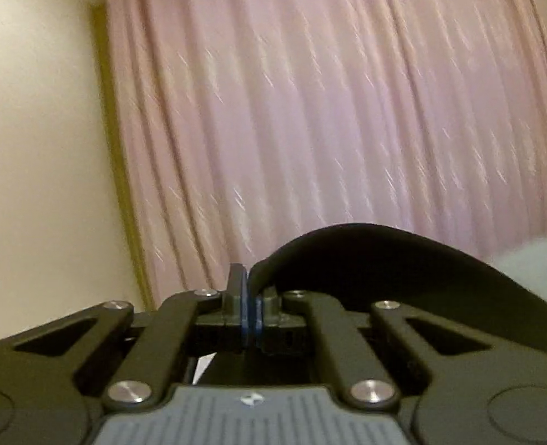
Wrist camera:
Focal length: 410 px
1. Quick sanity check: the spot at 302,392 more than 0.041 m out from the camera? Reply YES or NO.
YES
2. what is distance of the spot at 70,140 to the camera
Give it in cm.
149.4 cm
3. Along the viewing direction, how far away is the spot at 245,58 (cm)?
180.7 cm
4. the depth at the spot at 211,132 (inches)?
73.4 in
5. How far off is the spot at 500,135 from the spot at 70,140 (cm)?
203.0 cm
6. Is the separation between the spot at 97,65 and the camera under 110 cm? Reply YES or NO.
NO
